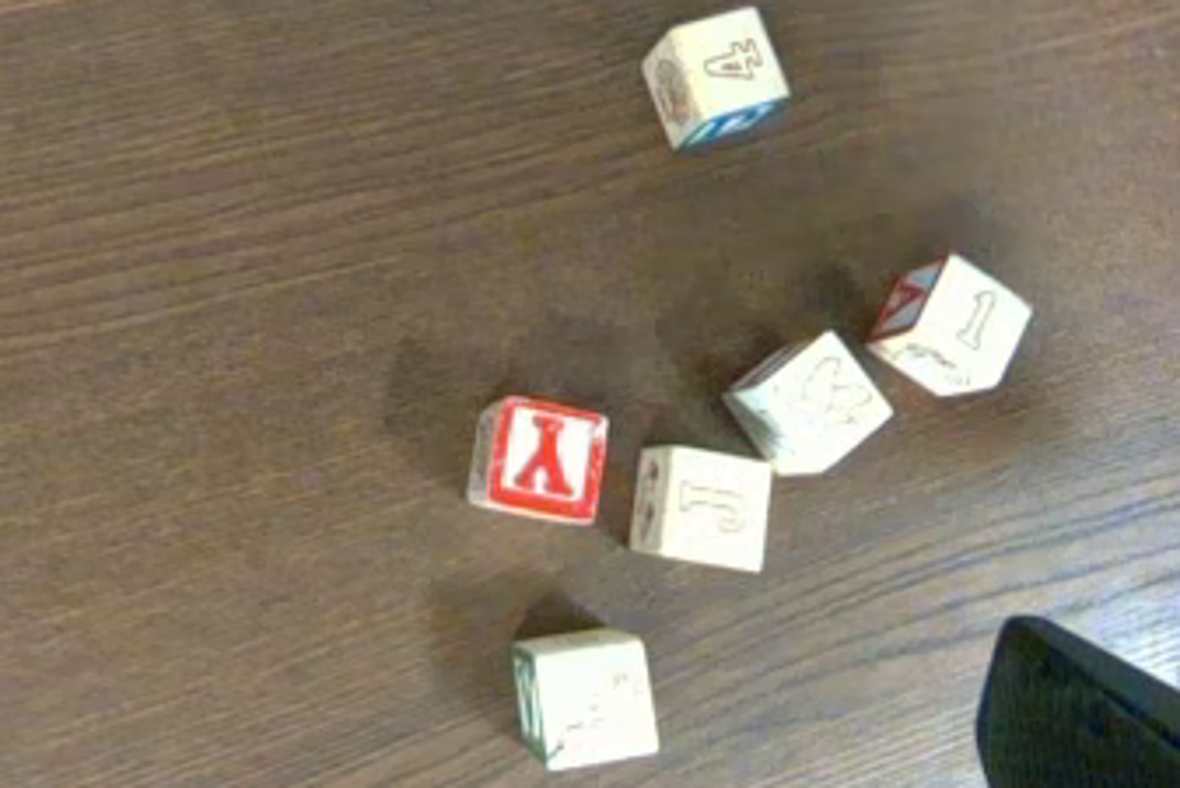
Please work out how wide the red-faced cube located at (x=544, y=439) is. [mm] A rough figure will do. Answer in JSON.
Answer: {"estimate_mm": 34}
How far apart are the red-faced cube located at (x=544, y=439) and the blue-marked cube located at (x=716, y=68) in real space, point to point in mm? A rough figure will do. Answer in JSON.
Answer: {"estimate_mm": 125}
